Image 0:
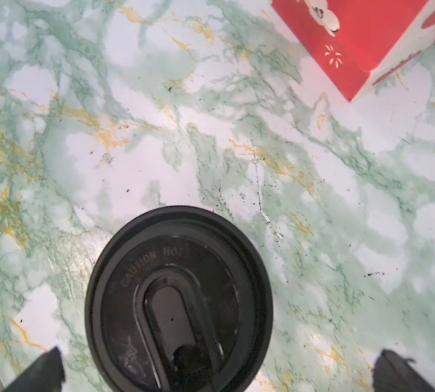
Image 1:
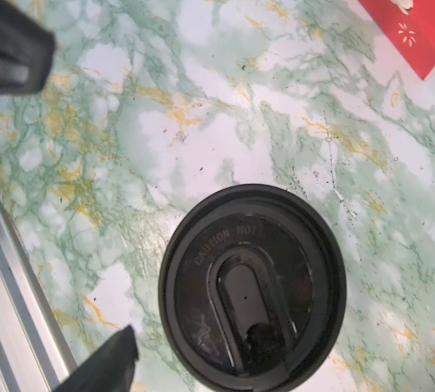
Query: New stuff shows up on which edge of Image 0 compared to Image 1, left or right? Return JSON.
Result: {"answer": "right"}
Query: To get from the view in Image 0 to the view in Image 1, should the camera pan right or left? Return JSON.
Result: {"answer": "left"}
